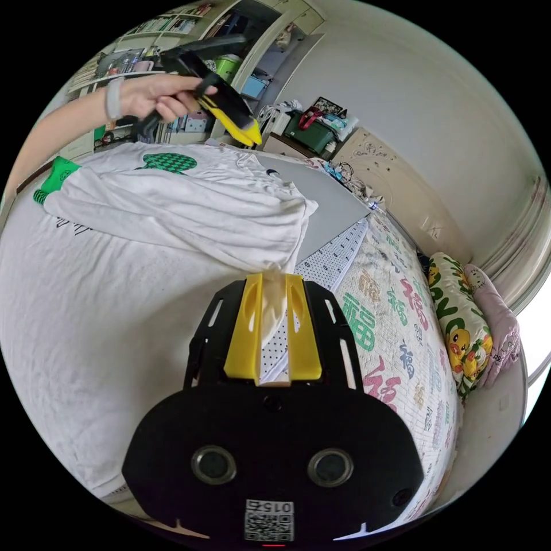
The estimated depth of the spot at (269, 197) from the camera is 0.31 metres.
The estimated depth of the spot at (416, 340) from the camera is 0.36 metres.
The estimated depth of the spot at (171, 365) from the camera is 0.11 metres.
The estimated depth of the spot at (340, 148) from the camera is 1.44 metres.
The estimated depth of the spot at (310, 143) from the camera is 1.37 metres.
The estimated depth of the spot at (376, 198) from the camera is 1.21 metres.
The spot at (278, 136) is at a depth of 1.36 metres.
